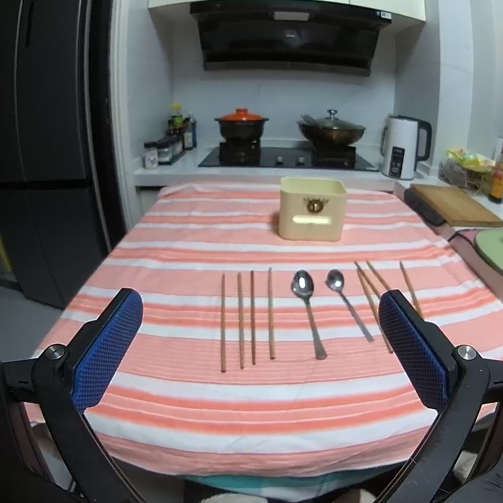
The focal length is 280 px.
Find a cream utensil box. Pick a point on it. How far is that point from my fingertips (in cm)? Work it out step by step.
Where the fingertips would meet: pixel (258, 284), depth ≈ 13.1 cm
Cream utensil box: pixel (313, 204), depth ≈ 65.8 cm
Forward = object depth − fingertip depth = 65.8 − 13.1 = 52.7 cm
Right of the fingertips ≈ 12.9 cm
Down from the fingertips ≈ -5.1 cm
Total distance = √(forward² + right² + down²) = √(52.7² + 12.9² + (-5.1)²) = 54.5 cm
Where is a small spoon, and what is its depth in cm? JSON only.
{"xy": [303, 287], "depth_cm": 50.5}
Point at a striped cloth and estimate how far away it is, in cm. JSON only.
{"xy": [290, 415], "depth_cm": 27.7}
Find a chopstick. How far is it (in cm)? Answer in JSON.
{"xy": [239, 272], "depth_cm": 57.3}
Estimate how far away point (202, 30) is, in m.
1.15
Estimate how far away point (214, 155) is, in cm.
130.7
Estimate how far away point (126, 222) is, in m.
1.05
